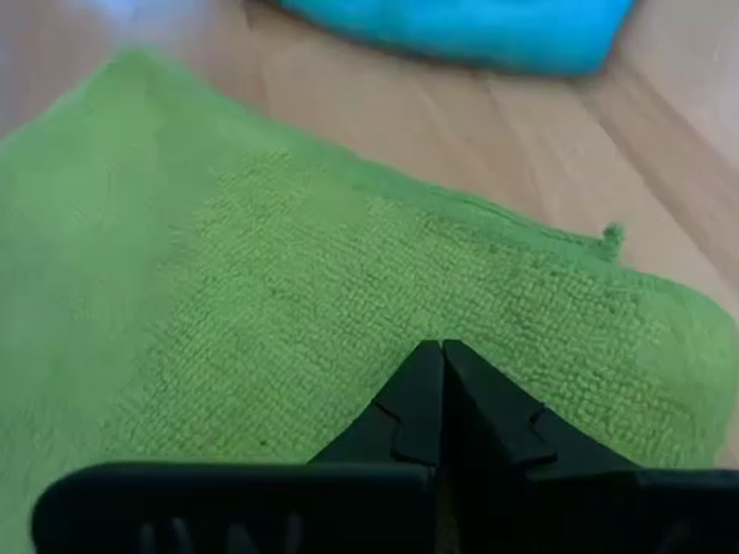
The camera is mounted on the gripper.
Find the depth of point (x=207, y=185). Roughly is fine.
13 cm

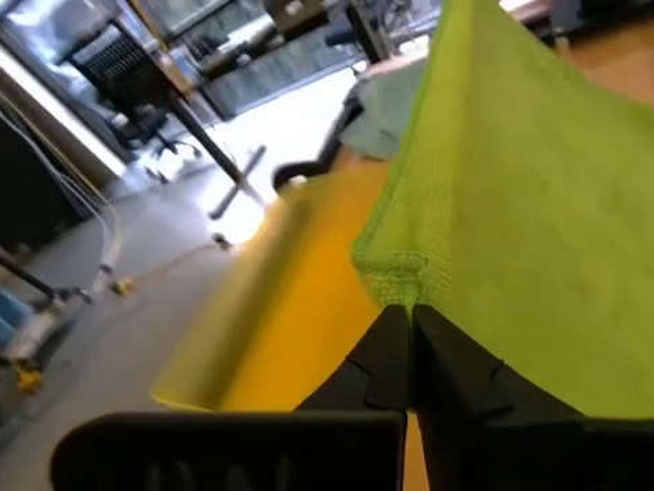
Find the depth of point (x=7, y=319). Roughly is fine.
306 cm

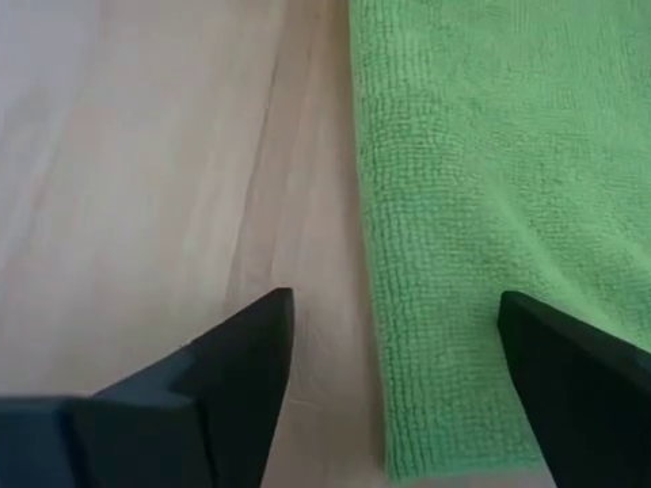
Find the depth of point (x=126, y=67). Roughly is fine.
12 cm

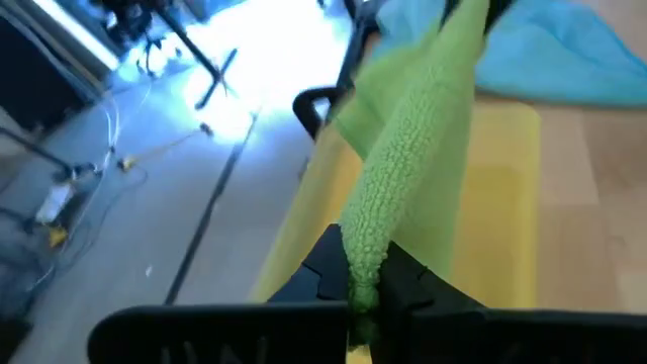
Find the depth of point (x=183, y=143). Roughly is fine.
246 cm

